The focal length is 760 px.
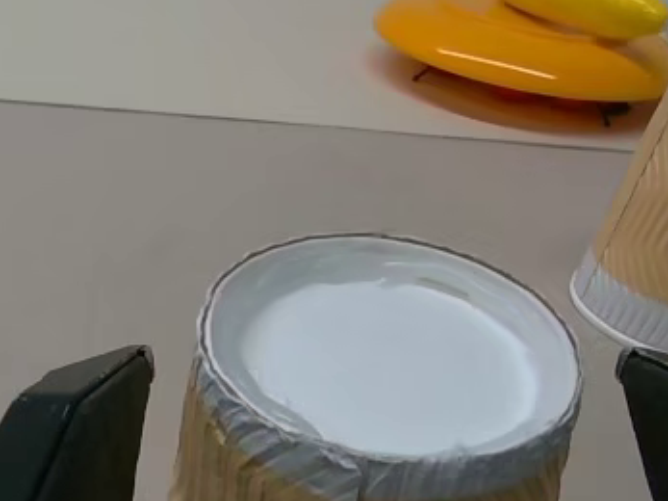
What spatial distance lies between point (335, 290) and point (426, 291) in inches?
0.55

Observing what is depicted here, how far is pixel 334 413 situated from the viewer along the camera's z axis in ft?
0.28

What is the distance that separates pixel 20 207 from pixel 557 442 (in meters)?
0.25

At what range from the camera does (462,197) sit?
34.2 cm

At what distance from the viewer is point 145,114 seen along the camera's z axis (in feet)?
1.25

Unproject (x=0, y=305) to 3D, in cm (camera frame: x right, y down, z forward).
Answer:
(-10.3, 1.7, 23.2)

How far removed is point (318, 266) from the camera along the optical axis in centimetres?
11.7

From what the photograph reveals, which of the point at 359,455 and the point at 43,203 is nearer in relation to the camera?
the point at 359,455

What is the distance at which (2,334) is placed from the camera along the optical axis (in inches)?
8.65

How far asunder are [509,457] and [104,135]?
1.016 ft

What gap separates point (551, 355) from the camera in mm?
102

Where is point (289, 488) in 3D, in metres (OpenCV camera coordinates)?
(-0.005, 0.027, 0.083)

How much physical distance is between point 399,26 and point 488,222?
0.594ft

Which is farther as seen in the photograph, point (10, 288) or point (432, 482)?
point (10, 288)

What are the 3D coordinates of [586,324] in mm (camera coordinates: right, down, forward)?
(88, 26, 265)

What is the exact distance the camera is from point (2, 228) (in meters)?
0.27

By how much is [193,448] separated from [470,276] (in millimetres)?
50

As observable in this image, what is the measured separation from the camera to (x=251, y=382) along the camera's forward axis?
0.294 ft

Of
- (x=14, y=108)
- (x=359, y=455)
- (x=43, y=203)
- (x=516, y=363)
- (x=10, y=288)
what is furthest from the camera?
(x=14, y=108)

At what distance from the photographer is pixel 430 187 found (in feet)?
1.14

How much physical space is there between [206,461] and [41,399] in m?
0.02

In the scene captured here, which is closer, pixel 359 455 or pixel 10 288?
pixel 359 455

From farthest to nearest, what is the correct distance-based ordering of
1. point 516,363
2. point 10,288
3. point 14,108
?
point 14,108
point 10,288
point 516,363
